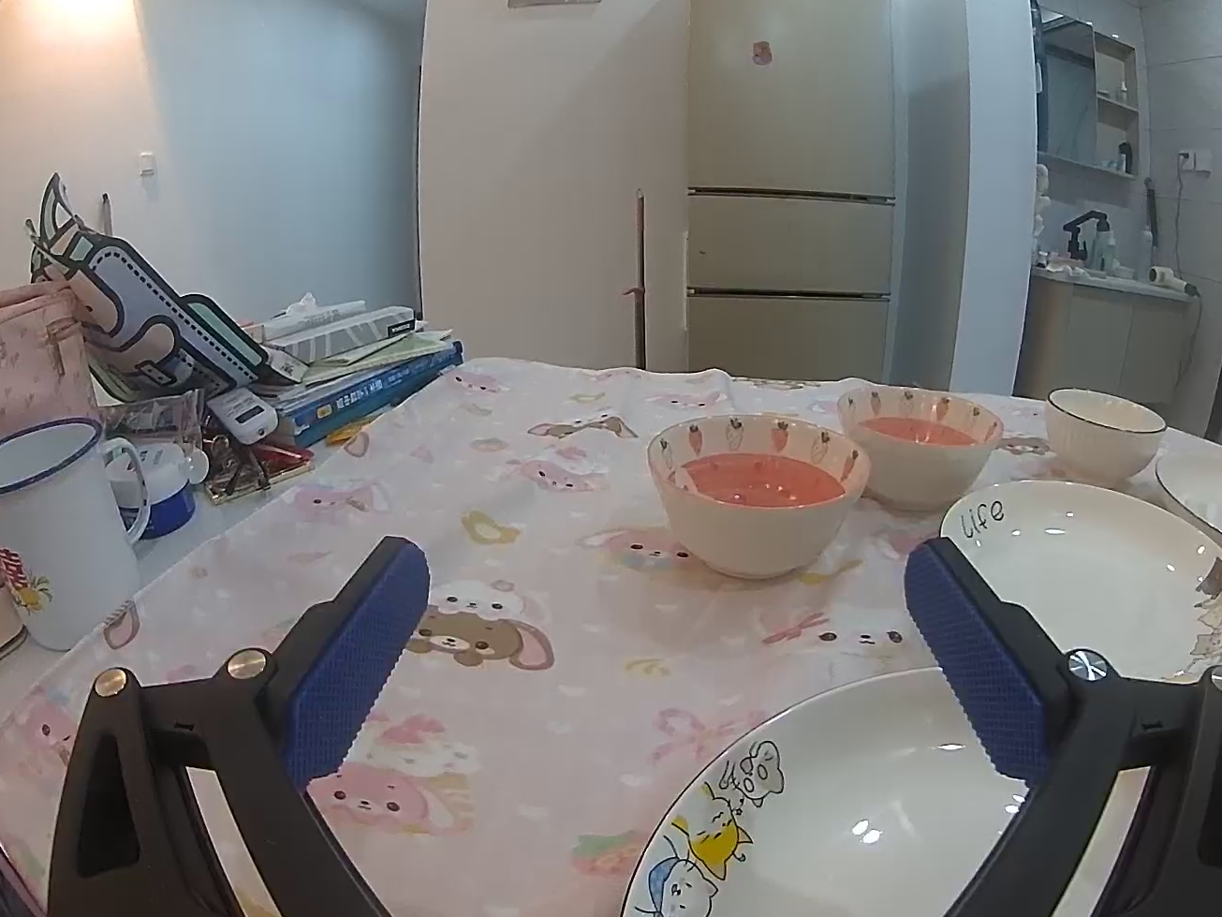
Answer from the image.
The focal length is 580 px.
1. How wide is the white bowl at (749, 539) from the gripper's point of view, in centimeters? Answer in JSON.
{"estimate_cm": 9.7}
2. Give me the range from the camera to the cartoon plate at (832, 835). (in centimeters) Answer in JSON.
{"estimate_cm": 13.6}
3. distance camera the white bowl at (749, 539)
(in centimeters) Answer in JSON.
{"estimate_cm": 26.2}
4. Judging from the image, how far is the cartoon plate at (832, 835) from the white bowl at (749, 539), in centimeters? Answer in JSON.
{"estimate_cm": 14.5}
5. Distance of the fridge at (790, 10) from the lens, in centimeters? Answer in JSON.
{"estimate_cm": 118.7}
